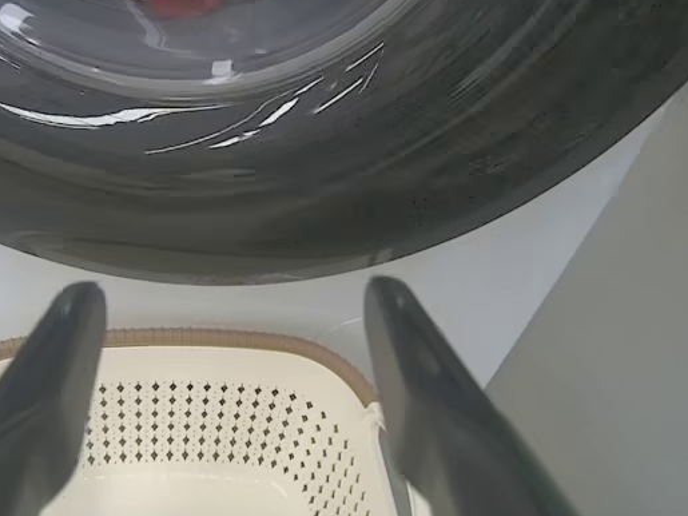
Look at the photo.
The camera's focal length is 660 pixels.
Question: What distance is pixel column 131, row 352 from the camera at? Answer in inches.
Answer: 16.6 inches.

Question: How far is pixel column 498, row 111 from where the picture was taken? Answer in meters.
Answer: 0.313 meters.

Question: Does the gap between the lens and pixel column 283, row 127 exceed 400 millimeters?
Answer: No.

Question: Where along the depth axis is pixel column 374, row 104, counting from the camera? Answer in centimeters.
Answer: 31.5 centimeters.

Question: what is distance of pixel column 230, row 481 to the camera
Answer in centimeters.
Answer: 49.9 centimeters.

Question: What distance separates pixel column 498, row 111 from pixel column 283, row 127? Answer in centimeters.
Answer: 10.0 centimeters.

